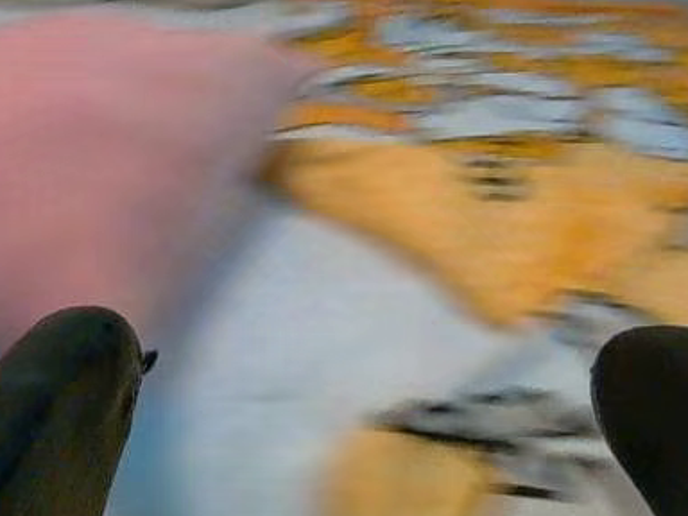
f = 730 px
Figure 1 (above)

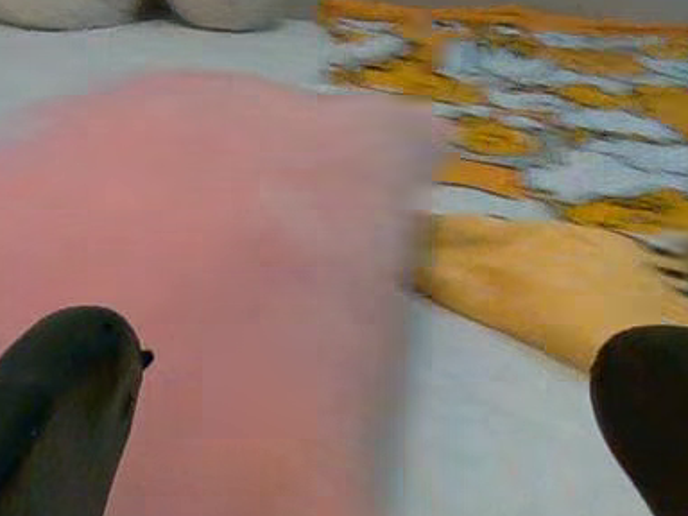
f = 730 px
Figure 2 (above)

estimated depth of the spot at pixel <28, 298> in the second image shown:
8.8 inches.
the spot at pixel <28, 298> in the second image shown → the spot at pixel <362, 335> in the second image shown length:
4.7 inches.
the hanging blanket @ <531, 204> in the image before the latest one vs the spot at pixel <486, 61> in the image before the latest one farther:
The spot at pixel <486, 61> in the image before the latest one.
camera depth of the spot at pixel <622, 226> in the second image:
22.9 inches.
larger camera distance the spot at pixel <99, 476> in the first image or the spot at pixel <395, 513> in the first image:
The spot at pixel <395, 513> in the first image.
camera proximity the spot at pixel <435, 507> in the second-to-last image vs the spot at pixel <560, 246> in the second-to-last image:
The spot at pixel <435, 507> in the second-to-last image.
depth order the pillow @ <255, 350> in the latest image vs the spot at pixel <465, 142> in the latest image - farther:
The spot at pixel <465, 142> in the latest image.
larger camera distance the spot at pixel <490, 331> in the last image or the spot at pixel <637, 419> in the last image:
The spot at pixel <490, 331> in the last image.
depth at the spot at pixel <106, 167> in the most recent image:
11.3 inches.
